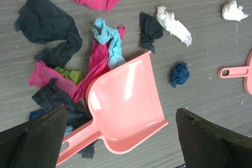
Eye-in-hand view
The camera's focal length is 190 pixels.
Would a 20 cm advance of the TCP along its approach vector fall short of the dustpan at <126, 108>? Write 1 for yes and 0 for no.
0

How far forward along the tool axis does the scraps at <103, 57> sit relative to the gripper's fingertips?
~12.1 cm

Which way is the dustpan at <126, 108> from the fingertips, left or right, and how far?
0.7 cm to the right

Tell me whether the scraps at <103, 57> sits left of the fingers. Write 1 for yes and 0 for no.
1

